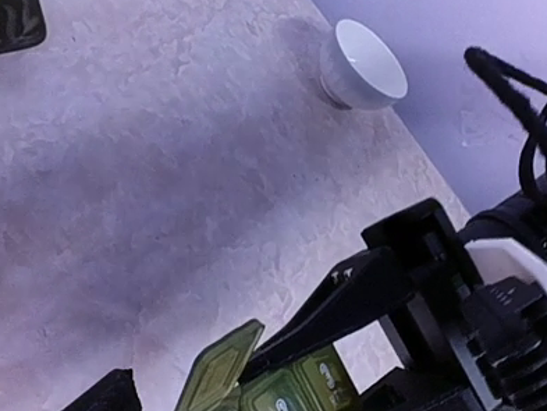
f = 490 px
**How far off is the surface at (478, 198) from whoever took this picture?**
It's roughly 73.1 cm from the lens.

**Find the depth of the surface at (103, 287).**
29.9 cm or so.

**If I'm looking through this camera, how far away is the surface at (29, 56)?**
33.4 cm, roughly.

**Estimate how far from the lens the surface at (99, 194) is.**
Depth: 32.8 cm.

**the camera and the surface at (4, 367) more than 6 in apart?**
yes

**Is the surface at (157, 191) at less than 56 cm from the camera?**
yes

